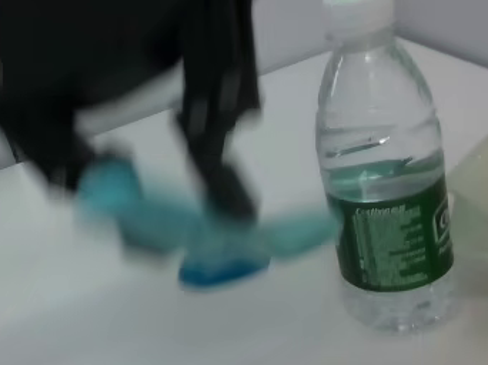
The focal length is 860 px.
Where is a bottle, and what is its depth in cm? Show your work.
Position in the image: (377, 126)
Edge pixels: (320, 164), (441, 149)
Apparent size = √((441 − 320)² + (164 − 149)²) = 122 px
True size ≈ 5.7 cm
Distance from the camera = focal length × true size / apparent size = 860 × 5.7 / 122 = 40.2 cm
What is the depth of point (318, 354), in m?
0.463
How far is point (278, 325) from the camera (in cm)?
49.4
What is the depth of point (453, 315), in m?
0.461
